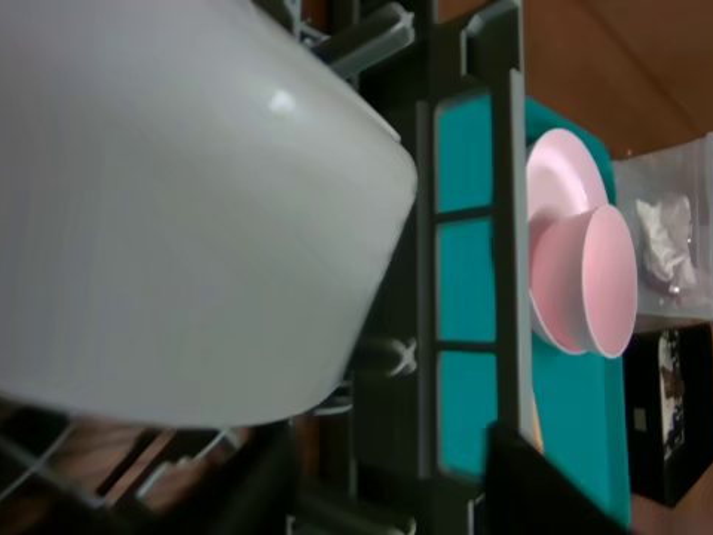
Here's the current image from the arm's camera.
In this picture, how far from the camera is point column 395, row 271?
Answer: 209 mm
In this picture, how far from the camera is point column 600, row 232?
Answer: 379 mm
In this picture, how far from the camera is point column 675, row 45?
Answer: 586 mm
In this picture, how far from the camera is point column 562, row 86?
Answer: 458 mm
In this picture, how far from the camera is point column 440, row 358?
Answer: 198 mm
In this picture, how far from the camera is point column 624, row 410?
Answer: 470 mm
